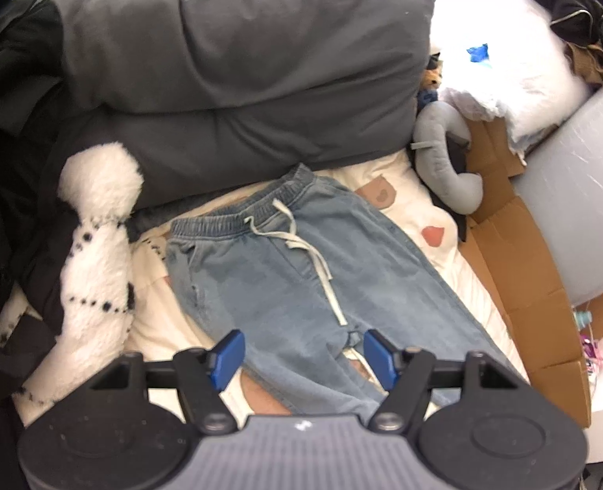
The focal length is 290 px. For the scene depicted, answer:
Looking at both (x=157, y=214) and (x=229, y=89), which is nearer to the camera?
(x=229, y=89)

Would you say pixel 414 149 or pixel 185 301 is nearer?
pixel 185 301

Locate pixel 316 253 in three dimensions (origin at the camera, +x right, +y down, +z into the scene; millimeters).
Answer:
(27, 16, 521)

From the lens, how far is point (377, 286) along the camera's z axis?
559mm

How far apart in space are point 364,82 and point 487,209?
1.687ft

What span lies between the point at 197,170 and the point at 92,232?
8.54 inches

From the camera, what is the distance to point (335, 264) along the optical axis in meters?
0.540

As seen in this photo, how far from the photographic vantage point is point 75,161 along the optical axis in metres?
0.283

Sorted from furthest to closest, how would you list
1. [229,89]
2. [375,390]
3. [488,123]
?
[488,123]
[375,390]
[229,89]

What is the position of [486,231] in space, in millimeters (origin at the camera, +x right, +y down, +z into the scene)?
(537, -47, 726)

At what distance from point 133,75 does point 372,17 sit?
0.359 metres

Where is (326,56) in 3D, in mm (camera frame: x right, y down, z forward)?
(36, -288, 374)

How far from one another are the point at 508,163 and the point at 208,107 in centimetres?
69.5

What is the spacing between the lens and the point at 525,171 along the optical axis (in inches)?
22.87

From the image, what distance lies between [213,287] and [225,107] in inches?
11.24

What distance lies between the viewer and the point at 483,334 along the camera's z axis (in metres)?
0.618

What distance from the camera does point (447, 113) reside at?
0.595 m

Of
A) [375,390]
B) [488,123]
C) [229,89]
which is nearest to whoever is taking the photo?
[229,89]

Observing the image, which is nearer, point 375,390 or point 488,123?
point 375,390

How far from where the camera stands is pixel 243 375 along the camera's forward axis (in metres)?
0.424

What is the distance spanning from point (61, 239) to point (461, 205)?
774 millimetres

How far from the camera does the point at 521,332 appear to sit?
69.3cm

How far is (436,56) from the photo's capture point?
527 millimetres
